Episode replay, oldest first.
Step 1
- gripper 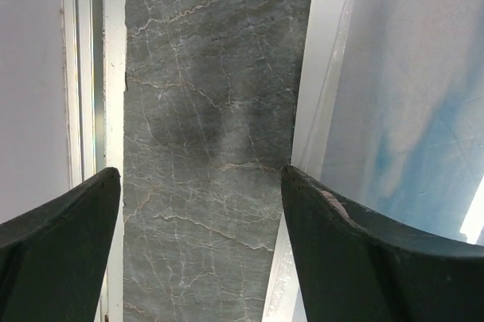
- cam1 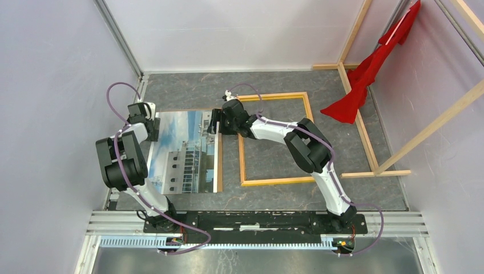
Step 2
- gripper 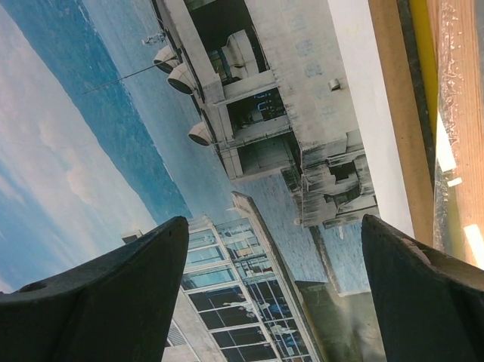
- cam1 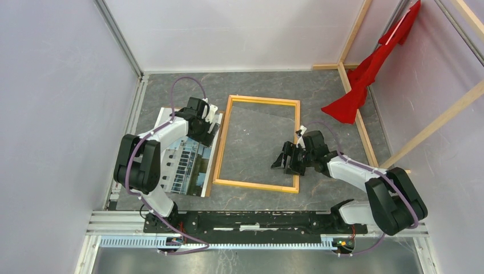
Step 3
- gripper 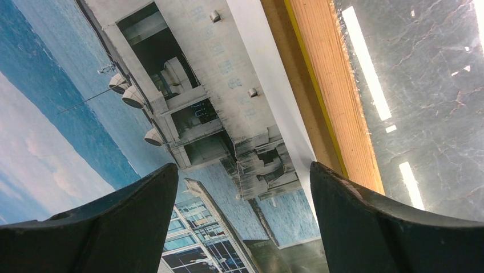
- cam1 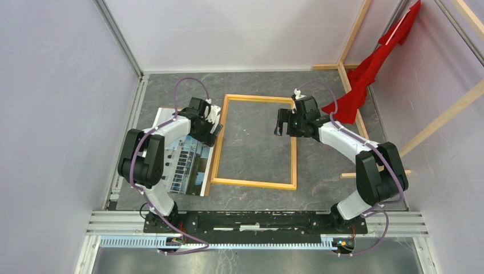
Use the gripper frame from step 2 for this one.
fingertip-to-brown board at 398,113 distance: 7.4 centimetres
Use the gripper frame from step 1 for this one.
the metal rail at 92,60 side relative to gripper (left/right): left
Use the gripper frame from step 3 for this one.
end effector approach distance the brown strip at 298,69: 2.8 centimetres
